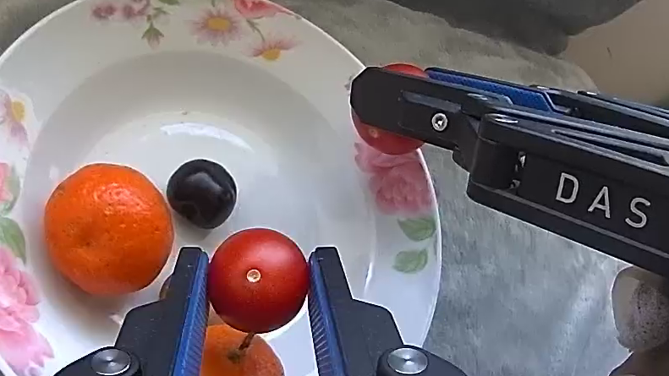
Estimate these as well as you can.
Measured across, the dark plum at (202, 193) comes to 2.5 centimetres.
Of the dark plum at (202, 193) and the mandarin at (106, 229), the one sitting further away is the dark plum.
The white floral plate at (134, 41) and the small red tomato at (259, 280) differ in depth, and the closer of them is the small red tomato.
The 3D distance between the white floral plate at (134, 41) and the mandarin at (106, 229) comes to 8.1 centimetres.
